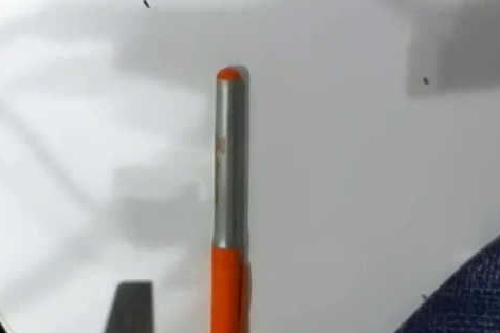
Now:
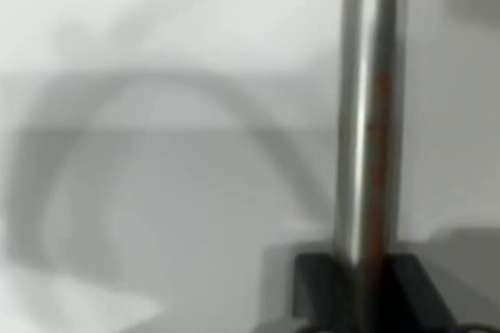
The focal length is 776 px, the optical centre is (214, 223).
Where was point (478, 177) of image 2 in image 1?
[268, 163]
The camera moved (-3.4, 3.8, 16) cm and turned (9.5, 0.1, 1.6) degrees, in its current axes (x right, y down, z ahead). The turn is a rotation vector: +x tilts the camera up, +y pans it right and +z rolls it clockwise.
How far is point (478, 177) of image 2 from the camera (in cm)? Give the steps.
Match in image 1: (268, 163)
Lens distortion: small
With the camera's turn undone = (268, 163) rotated by (-9.5, -0.1, -1.6) degrees = (267, 290)
Shift in x = 267 - 478 = -211 px
Pixels from centre = 267 - 214 = 53 px
Depth = (focal length * move right - pixels from centre * move ahead) / shift = (776 * (-3.4) - 53 * 16) / (-211) = (-2638.4 - 848) / (-211) = -3486.4 / (-211) = 16.5 cm
